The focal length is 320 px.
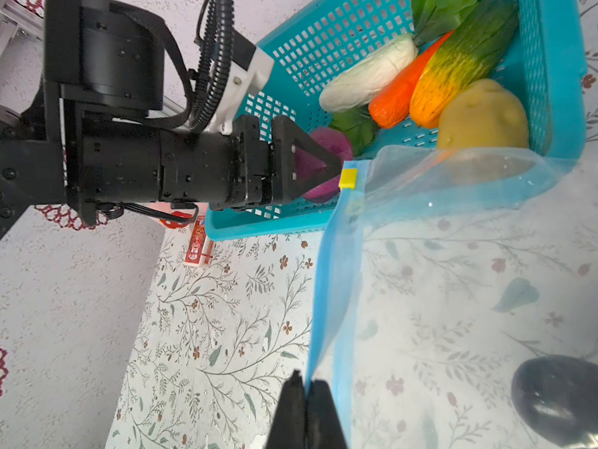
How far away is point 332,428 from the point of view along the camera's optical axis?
74 mm

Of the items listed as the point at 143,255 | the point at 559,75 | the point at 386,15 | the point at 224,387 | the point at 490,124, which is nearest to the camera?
the point at 559,75

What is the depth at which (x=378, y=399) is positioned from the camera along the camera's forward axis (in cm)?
29.3

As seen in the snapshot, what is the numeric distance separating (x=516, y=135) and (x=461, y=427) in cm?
21.1

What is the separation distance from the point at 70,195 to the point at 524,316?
0.325m

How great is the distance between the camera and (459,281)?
26.9 cm

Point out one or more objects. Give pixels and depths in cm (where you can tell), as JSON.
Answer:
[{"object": "zip-top bag", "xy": [473, 284], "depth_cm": 26.3}, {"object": "dark eggplant", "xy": [574, 410]}, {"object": "blue zipper", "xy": [335, 294]}, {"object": "small red packet", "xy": [197, 249], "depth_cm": 56.2}]

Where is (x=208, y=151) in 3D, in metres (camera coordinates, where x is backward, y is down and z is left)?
(-0.250, -0.053, 0.070)

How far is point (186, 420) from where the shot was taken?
475 mm

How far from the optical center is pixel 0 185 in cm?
18.1

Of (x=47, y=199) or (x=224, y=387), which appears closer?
(x=47, y=199)

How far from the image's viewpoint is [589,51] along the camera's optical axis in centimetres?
25.5

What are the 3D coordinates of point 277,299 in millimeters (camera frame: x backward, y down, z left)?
(-420, 89, 27)

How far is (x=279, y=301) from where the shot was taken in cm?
41.5

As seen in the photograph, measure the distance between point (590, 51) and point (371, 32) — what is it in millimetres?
208

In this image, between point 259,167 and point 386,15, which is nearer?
point 259,167

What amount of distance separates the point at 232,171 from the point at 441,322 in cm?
21.1

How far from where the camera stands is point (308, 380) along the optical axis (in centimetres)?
10.0
